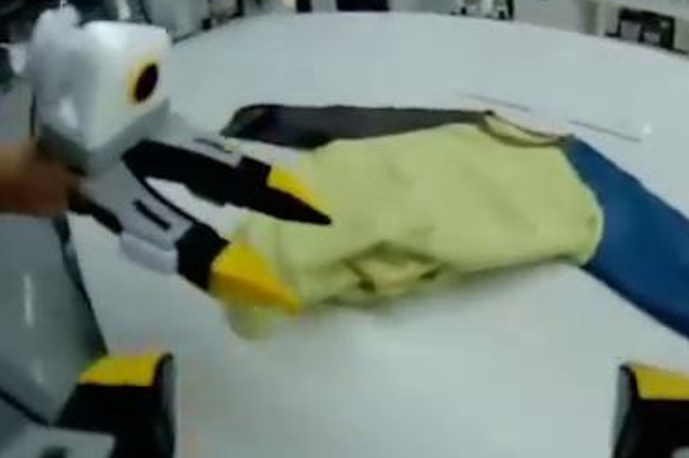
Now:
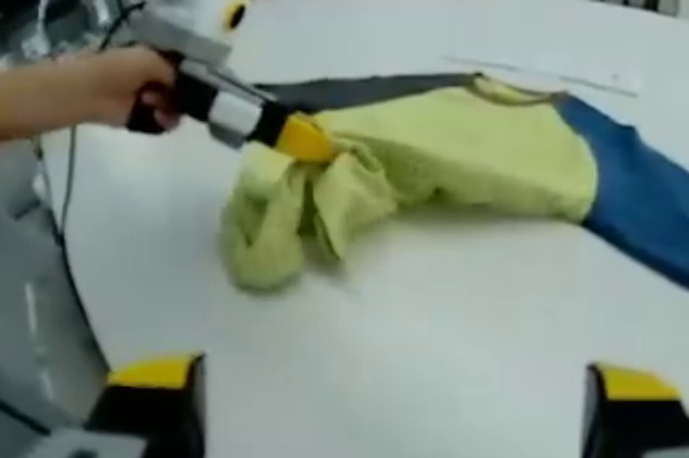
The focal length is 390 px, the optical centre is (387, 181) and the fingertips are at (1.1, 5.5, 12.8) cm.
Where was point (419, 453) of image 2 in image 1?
out of view
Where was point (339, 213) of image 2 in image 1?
[345, 244]
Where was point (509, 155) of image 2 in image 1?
[515, 196]
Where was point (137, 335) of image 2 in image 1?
[143, 332]
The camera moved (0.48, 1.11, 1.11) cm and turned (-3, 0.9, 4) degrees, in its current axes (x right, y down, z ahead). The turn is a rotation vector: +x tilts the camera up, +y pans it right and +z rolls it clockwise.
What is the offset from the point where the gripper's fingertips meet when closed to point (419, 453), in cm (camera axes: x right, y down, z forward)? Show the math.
Match in image 1: out of view, so can't triangulate
Estimated depth ~ 16.0 cm
Right of the camera ~ 1.6 cm
Down from the camera ~ 13.6 cm
From the fingertips = (right, down, depth) - fingertips = (1.6, 13.6, 16.0) - (1.1, 5.5, 12.8) = (0.5, 8.1, 3.2) cm
Between the fingers? no
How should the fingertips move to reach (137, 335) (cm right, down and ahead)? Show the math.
Match in image 1: (143, 332)
Lens distortion: too large to triangulate
Estimated depth ~ 24.4 cm
Right of the camera ~ -19.8 cm
Down from the camera ~ 12.2 cm
From the fingertips = (right, down, depth) - fingertips = (-19.8, 12.2, 24.4) - (1.1, 5.5, 12.8) = (-20.9, 6.7, 11.6) cm
Between the fingers? no
